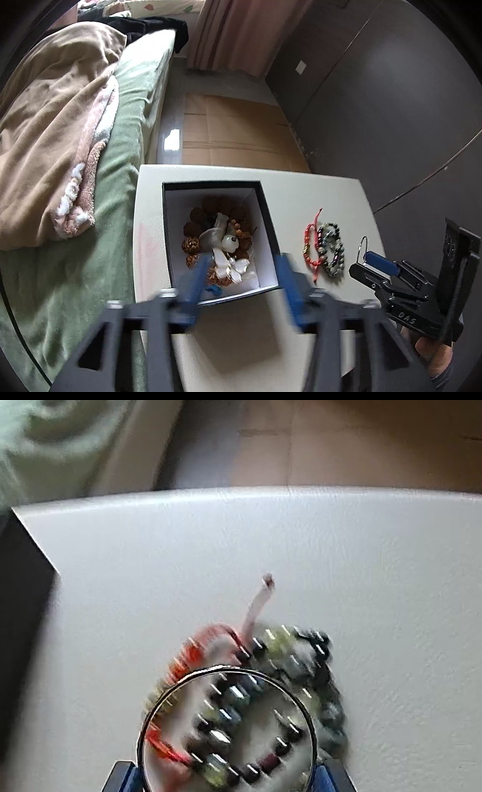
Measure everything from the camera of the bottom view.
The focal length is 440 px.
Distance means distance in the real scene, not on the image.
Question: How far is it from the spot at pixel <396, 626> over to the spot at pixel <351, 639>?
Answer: Close to 2.2 cm.

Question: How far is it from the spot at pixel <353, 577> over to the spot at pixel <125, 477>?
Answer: Close to 56.5 cm.

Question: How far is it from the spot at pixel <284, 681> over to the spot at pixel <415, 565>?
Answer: Close to 9.1 cm.

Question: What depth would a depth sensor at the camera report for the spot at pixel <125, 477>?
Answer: Roughly 68.8 cm from the viewpoint.

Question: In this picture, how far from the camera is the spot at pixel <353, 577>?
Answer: The camera is 21.3 cm from the spot at pixel <353, 577>.

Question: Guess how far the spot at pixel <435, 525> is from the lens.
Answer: Roughly 22.3 cm.

